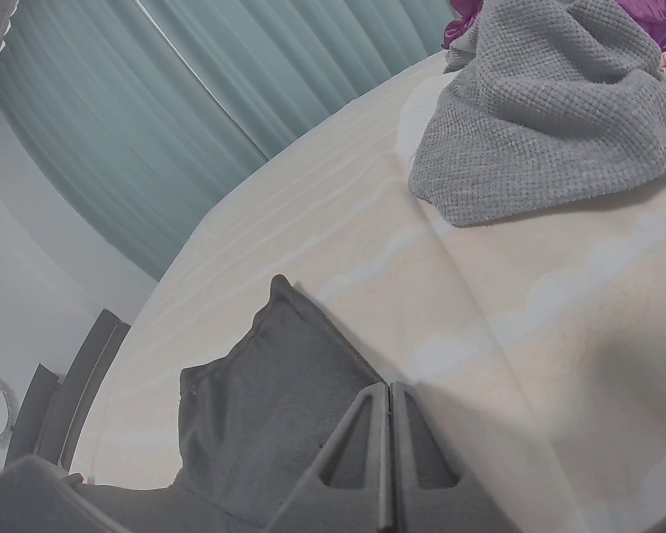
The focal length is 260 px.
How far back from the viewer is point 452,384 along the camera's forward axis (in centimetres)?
8.6

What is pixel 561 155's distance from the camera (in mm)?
80

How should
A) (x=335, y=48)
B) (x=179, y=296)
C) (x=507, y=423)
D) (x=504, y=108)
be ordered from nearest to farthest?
(x=507, y=423)
(x=504, y=108)
(x=179, y=296)
(x=335, y=48)

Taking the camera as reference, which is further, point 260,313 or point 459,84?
point 260,313

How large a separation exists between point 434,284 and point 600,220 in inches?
3.35

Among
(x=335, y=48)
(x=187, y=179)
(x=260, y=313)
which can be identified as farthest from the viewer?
(x=187, y=179)

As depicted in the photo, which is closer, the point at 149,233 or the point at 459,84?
the point at 459,84

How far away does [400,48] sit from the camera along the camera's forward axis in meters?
0.953

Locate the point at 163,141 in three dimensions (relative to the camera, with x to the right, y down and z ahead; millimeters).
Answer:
(-1074, -739, 1396)

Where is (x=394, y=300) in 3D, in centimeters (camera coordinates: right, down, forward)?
(3.1, 1.8, 13.2)

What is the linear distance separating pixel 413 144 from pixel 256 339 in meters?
0.192

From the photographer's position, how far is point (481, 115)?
0.112m

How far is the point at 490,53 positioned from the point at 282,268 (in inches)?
9.07

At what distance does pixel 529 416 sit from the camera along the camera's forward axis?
61 millimetres

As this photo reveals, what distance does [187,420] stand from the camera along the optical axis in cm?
16.8

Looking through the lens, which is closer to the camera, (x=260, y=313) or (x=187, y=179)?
(x=260, y=313)

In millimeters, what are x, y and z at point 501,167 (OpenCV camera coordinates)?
(83, -50, 106)

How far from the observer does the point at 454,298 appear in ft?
0.355

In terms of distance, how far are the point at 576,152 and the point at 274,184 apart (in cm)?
55.2

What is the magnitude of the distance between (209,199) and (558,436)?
186.9cm

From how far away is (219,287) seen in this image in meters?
0.342

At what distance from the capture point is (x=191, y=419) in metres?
0.167

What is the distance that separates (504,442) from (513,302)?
53 mm
